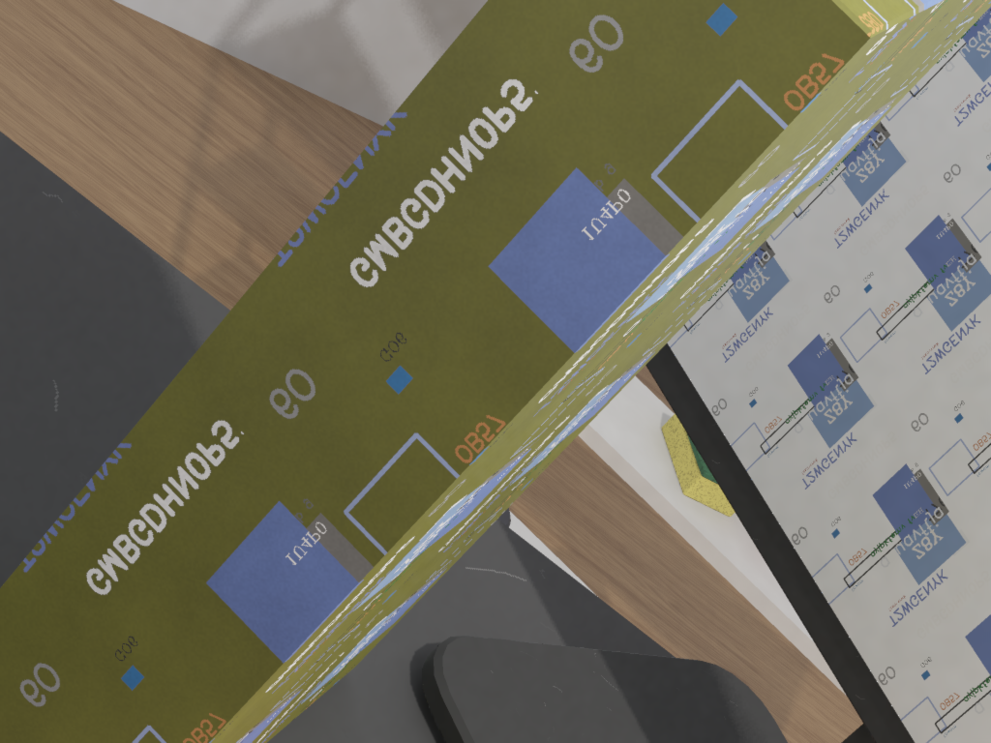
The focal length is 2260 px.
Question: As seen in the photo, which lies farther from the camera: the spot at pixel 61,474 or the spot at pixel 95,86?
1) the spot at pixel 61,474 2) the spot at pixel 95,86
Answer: 2

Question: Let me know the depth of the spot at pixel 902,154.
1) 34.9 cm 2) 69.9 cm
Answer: 2

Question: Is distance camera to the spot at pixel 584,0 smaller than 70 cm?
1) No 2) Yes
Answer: 2

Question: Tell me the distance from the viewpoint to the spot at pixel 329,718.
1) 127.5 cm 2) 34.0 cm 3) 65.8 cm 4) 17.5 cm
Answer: 3

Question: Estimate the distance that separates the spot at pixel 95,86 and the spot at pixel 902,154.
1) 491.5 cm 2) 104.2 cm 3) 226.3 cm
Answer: 3

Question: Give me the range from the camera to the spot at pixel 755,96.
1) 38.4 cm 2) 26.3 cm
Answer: 1

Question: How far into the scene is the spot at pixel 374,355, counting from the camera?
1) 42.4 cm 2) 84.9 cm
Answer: 1

